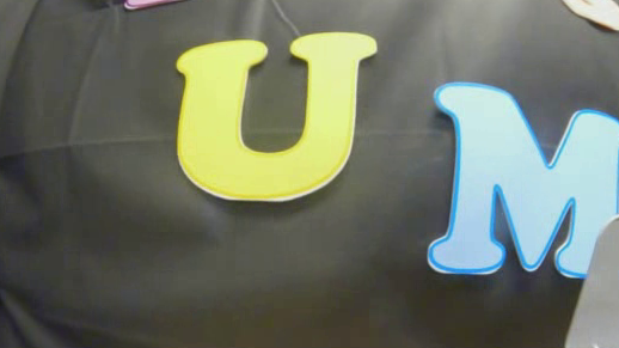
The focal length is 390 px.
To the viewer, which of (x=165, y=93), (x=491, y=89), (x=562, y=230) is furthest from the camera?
(x=165, y=93)

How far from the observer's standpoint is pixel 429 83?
62.2 cm

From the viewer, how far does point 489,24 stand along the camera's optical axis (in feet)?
2.08

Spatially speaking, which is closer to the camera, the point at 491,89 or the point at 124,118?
the point at 491,89

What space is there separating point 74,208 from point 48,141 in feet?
0.67

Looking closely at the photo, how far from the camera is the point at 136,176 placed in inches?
25.88

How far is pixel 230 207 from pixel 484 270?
42.7cm

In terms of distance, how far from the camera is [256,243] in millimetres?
602

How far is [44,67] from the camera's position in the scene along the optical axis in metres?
0.77

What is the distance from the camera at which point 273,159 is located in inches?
24.57

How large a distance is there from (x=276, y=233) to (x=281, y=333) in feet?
0.61

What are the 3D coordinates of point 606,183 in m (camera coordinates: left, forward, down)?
(-0.518, 0.531, -0.024)

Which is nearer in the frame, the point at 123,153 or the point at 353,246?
the point at 353,246

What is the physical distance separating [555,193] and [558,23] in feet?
1.43

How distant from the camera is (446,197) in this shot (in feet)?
1.89

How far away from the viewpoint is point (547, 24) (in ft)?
2.04

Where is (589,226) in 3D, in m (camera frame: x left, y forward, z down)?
(-0.470, 0.516, 0.064)

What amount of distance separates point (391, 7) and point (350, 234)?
19.56 inches

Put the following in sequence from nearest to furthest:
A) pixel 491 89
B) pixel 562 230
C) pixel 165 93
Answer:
pixel 562 230 → pixel 491 89 → pixel 165 93

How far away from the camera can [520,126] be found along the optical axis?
0.57 m

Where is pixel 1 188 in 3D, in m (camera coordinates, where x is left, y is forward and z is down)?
(0.737, 0.712, -0.025)

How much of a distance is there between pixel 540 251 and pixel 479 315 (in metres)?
0.16
